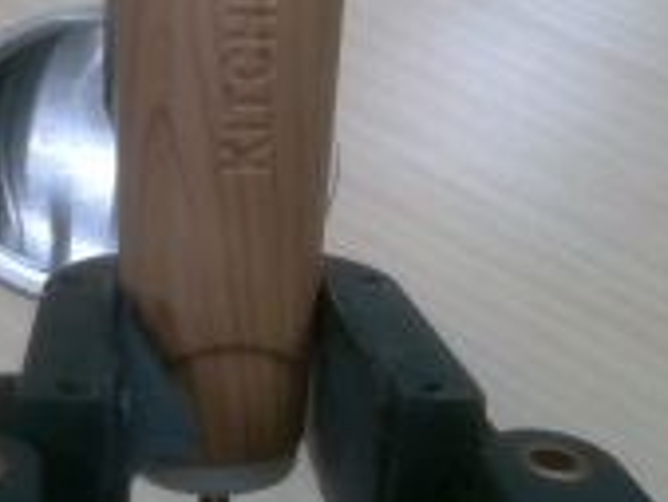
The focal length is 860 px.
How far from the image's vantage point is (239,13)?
86mm

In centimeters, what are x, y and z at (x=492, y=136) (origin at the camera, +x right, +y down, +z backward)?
(5.6, -4.2, -34.1)

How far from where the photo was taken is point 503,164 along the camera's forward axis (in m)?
0.333

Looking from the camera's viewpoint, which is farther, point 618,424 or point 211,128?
point 618,424

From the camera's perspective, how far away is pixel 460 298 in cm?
28.9

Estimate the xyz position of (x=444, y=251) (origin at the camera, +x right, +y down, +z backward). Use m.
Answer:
(0.034, 0.000, -0.300)

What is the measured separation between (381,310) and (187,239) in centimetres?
2.2

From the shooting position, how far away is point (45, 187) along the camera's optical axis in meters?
0.274

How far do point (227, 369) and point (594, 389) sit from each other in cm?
20.6

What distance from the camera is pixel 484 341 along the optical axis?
0.281m

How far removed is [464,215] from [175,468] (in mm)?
228

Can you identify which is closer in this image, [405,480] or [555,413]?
[405,480]

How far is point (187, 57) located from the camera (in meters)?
0.086

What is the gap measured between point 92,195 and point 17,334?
0.056m

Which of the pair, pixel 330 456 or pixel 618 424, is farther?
pixel 618 424

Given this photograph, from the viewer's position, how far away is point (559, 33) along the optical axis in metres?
0.395

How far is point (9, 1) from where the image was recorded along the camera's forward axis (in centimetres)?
33.2

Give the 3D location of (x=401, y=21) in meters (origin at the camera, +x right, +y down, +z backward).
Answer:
(0.026, -0.096, -0.376)

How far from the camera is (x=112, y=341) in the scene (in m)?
0.085

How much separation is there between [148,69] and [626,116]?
0.311 metres

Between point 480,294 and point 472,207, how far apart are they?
0.122 feet
